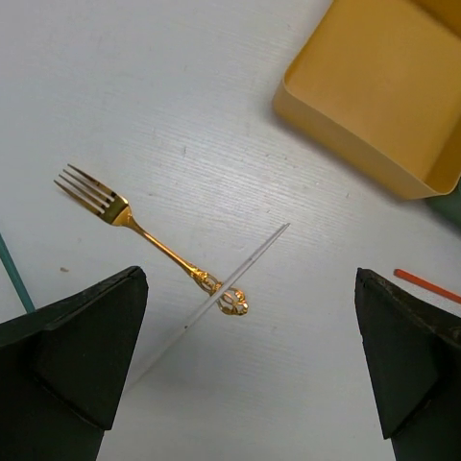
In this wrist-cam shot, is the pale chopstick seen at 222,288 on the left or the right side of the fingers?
Left for the pale chopstick seen at 222,288.
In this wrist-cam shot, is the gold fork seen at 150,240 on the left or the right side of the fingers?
Left for the gold fork seen at 150,240.
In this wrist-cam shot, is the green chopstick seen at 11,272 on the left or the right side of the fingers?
Left for the green chopstick seen at 11,272.
